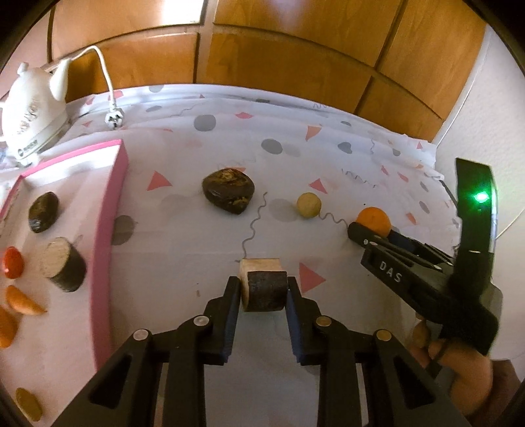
Input: If the dark lumpy fruit at (229, 194)'s image x-coordinate (increasing rightward) were mistakenly reported using the small yellowish round fruit at (308, 205)'s, would the value be too small or too large?
1) too small 2) too large
Output: 2
Input: Which horizontal direction in the image must a gripper holding the dark lumpy fruit at (229, 194) go to deliver it to the small yellowish round fruit at (308, 205), right or left?
1) left 2) right
Output: 2
Input: Would you need to add to the pink-rimmed tray at (108, 230)'s x-coordinate to reach the centre's x?
1) yes 2) no
Output: 1
Input: Cropping away the half of the image with the part of the pink-rimmed tray at (108, 230), which half would be kept, right or left?
1) left 2) right
Output: 2
